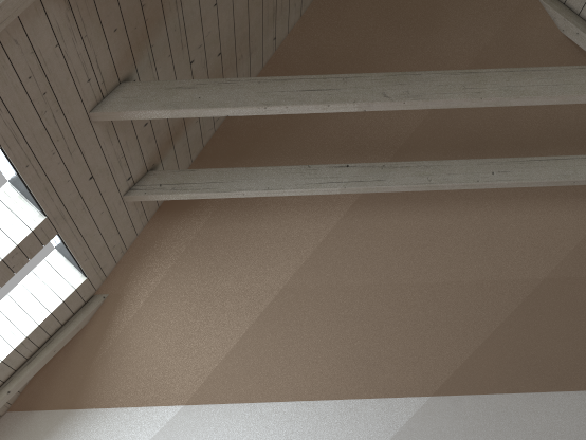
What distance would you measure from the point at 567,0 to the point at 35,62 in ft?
6.21

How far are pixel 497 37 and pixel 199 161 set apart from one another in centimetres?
111

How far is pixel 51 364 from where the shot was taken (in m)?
3.63

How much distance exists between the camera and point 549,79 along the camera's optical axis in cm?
263

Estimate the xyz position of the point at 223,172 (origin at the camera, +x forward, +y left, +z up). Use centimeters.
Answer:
(316, 23, 15)

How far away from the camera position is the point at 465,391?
3.75 meters

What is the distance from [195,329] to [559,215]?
4.73ft

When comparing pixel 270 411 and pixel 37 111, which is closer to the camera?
pixel 37 111

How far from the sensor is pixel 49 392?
3662 mm

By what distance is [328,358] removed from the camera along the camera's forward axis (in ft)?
12.1

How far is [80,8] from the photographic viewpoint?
2.21 meters

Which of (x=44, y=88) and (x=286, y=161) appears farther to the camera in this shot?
(x=286, y=161)

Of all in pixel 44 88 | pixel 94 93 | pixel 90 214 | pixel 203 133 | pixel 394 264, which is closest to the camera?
pixel 44 88

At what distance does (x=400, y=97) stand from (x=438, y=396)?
1577 millimetres

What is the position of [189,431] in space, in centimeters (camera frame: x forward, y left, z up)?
(367, 42, -85)

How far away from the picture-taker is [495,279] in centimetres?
362

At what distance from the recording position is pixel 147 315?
3587mm

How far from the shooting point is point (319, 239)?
11.6ft

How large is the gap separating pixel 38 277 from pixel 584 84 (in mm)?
1946

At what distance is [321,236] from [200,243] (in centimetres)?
45

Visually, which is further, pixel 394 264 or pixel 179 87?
pixel 394 264

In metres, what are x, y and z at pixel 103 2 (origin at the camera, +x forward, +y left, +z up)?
(2.27, 0.44, 0.50)

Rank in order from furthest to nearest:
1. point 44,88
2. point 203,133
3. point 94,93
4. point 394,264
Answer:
point 394,264 > point 203,133 > point 94,93 > point 44,88
